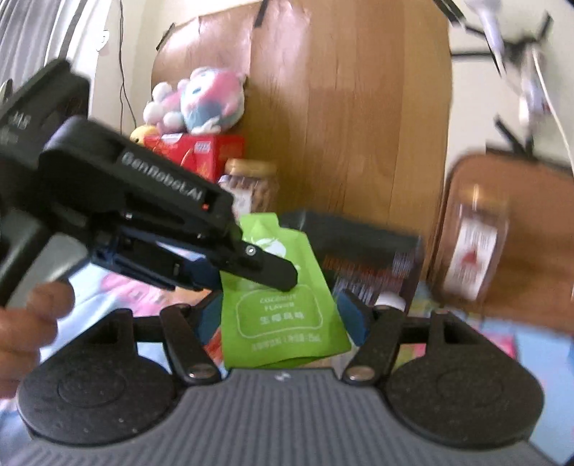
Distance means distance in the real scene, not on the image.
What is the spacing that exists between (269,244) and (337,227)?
0.877ft

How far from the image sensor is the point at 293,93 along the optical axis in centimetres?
47.8

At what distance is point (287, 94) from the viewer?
0.484 metres

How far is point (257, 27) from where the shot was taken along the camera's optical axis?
46.3cm

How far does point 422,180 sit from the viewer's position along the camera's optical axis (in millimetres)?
422

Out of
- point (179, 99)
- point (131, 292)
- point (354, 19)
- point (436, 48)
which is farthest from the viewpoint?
point (179, 99)

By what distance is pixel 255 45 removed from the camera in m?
0.479

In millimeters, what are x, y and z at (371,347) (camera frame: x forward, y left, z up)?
(66, -23, -31)

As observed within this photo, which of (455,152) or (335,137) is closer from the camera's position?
(455,152)

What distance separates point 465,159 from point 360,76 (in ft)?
0.769

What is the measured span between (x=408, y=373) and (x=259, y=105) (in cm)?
55.7

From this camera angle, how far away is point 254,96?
51.4 centimetres

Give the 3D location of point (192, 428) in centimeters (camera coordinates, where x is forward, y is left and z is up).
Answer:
(3.8, 1.7, -3.6)

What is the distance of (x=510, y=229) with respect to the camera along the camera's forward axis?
1.133 ft

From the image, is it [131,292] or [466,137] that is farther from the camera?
[466,137]

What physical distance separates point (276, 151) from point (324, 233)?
27.4cm

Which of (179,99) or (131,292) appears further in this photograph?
(179,99)

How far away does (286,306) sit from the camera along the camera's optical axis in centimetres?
12.7

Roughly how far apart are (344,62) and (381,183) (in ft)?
0.774

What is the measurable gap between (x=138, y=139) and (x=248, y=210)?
34.4 cm

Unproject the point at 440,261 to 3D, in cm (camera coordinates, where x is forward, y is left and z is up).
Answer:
(35.3, -22.9, -4.3)

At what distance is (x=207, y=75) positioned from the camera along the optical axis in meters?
0.455

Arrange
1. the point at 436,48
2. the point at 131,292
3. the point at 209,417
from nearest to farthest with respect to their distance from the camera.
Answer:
the point at 209,417, the point at 131,292, the point at 436,48
